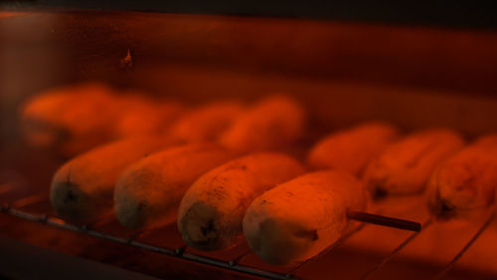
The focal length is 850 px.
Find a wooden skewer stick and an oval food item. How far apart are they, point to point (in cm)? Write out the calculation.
Wooden skewer stick: pixel (385, 220), depth ≈ 53.3 cm
Oval food item: pixel (230, 198), depth ≈ 54.3 cm
Gap in the image plane ≈ 9.8 cm
Depth gap = 54.3 - 53.3 = 1.0 cm
Total distance = sqrt(gap in the image plane^2 + depth gap^2) = sqrt(9.8^2 + 1.0^2) = 9.9 cm
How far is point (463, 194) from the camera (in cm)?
55.8
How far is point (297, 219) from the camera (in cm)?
50.9
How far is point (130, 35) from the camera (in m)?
0.54
